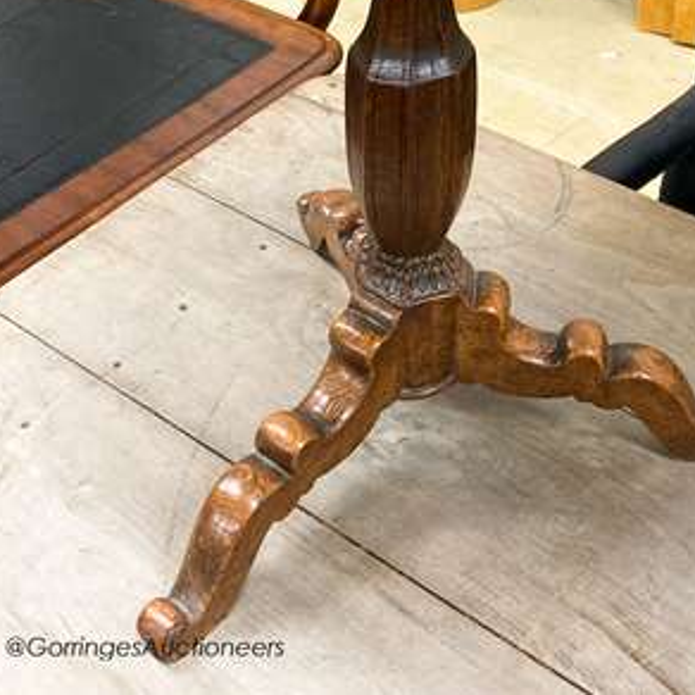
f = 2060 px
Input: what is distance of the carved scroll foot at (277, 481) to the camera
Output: Around 189.6cm
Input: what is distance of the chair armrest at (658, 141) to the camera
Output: Around 234.2cm
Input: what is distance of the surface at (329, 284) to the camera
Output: Around 220.8cm
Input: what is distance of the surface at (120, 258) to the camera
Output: Around 222.8cm
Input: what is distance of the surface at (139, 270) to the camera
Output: Around 221.2cm
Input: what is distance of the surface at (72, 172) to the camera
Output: Around 226.8cm
